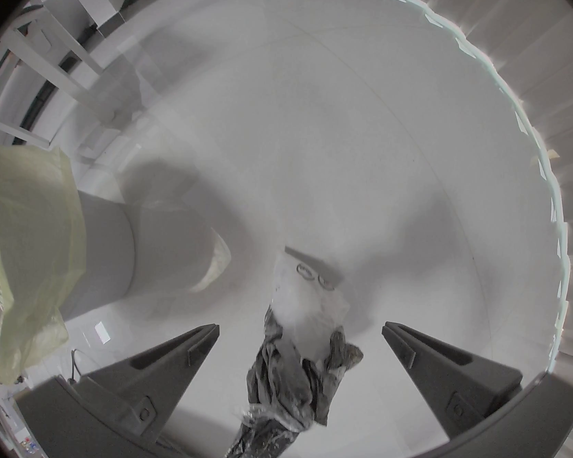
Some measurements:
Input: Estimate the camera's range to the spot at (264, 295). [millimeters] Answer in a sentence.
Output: The spot at (264, 295) appears at a camera distance of 222mm.
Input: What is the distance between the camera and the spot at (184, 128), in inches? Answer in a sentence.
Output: Measured from the camera, the spot at (184, 128) is 9.9in away.
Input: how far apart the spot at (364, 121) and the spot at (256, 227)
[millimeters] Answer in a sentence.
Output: The direct distance between the spot at (364, 121) and the spot at (256, 227) works out to 232mm.
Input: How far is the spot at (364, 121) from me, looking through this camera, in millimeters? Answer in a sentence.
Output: The estimated depth of the spot at (364, 121) from the camera is 241mm.
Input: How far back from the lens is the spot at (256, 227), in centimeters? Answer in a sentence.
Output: The spot at (256, 227) sits 23.1cm from the camera.
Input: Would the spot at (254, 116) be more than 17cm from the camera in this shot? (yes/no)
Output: Yes
